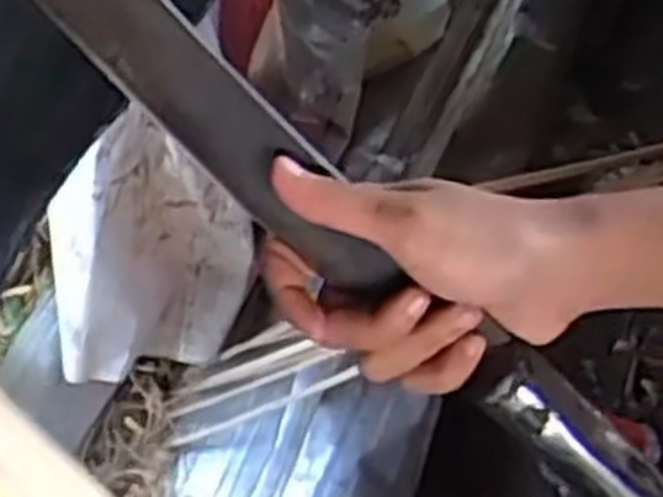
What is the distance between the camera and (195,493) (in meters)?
1.250

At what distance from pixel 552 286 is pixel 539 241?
21 mm

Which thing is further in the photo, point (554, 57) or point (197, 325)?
point (554, 57)

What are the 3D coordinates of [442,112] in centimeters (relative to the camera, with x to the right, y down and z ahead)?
(13.4, -16.5, 137.8)

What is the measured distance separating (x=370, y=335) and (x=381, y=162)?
908 mm

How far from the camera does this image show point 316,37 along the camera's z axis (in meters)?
1.522

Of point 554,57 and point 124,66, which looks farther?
point 554,57

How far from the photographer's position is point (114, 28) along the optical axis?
0.391 meters

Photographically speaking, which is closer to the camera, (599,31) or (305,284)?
(305,284)

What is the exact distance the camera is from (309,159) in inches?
16.11

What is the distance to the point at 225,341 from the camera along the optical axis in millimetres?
1303

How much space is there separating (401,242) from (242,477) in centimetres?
88.0

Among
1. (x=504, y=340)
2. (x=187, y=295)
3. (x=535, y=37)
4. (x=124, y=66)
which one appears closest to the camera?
(x=124, y=66)

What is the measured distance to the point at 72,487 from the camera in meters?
0.326

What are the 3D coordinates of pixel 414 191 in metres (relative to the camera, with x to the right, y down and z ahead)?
(0.030, -0.020, 0.407)

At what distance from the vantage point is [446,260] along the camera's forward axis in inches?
15.77

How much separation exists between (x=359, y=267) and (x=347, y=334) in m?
0.026

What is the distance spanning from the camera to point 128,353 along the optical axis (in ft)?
4.123

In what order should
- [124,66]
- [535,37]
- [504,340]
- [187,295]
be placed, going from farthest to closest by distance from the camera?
1. [535,37]
2. [187,295]
3. [504,340]
4. [124,66]

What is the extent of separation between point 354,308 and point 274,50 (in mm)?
948

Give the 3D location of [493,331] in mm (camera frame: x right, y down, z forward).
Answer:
(62, 32, 438)

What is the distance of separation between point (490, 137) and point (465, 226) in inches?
38.89

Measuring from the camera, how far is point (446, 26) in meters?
1.440
